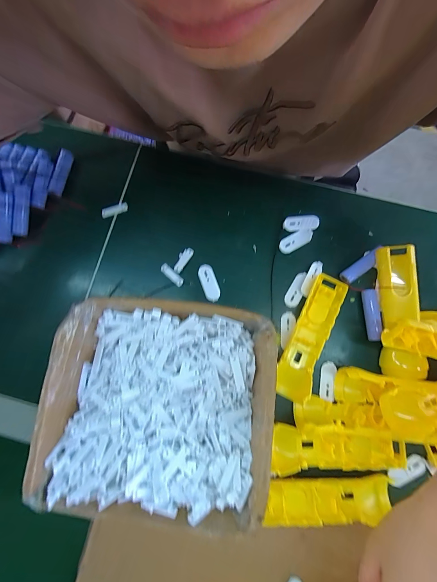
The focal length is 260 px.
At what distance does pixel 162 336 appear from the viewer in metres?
0.30

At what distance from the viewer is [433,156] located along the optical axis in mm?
1163

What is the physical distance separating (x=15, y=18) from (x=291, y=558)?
21.56 inches

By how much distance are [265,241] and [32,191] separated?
1.093ft

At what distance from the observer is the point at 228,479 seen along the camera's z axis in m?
0.26

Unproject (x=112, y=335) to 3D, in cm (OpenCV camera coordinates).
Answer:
(-12.7, 5.3, 31.2)

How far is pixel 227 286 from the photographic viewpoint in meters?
0.36

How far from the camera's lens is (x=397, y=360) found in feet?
1.05

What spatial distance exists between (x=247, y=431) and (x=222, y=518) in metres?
0.08

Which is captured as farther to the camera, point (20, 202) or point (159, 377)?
point (20, 202)

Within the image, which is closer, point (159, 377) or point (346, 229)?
point (159, 377)

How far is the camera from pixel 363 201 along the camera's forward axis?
0.41 m

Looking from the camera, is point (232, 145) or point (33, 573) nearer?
point (232, 145)

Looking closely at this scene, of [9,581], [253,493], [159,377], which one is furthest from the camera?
[9,581]

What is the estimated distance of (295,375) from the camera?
1.066 ft

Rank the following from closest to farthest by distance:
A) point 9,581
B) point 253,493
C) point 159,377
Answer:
point 253,493, point 159,377, point 9,581

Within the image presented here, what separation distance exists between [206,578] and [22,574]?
0.850ft

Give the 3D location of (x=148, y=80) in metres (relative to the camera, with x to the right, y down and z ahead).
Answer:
(-0.057, -0.173, 0.214)

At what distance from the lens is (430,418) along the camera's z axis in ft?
0.91

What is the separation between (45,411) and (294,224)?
1.204 feet

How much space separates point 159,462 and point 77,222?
1.240ft

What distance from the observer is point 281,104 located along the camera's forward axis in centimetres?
24.7

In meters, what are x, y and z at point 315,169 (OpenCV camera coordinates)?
(0.133, -0.166, 0.358)
